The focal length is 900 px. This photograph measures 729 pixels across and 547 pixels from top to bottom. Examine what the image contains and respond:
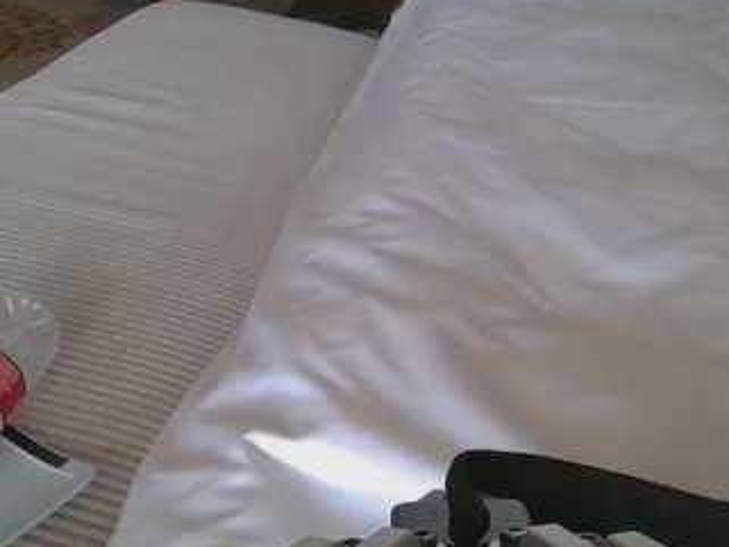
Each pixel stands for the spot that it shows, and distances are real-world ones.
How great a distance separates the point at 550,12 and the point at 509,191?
0.61m

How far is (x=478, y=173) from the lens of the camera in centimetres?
66.3

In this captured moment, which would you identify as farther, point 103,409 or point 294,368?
point 103,409

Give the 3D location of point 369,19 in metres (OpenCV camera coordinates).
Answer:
(0.018, -0.880, 3.141)

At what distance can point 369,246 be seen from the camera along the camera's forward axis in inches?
21.73

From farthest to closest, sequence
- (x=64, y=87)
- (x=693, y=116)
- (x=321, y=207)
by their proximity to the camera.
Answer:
(x=64, y=87) > (x=693, y=116) > (x=321, y=207)

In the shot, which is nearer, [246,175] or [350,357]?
[350,357]

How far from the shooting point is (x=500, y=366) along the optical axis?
1.470 feet

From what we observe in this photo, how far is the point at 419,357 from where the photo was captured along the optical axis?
44.4cm

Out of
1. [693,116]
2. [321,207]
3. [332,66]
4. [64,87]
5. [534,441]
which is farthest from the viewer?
[332,66]

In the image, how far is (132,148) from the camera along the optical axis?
3.336ft

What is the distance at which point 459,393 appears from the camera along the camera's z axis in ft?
1.38

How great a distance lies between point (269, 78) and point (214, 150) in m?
0.28

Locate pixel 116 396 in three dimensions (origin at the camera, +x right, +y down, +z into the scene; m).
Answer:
(-0.178, 0.089, 0.652)

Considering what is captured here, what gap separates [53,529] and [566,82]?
0.65 metres

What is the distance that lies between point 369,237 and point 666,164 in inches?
12.15

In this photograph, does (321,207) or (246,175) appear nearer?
(321,207)

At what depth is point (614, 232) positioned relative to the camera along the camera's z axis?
1.989ft

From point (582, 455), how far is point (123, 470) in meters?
0.33

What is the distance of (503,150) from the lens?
709 mm

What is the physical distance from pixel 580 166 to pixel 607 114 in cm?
15.6

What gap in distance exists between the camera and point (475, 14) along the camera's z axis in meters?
1.12

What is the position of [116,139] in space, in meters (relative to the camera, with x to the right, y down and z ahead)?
(-0.280, -0.152, 1.035)
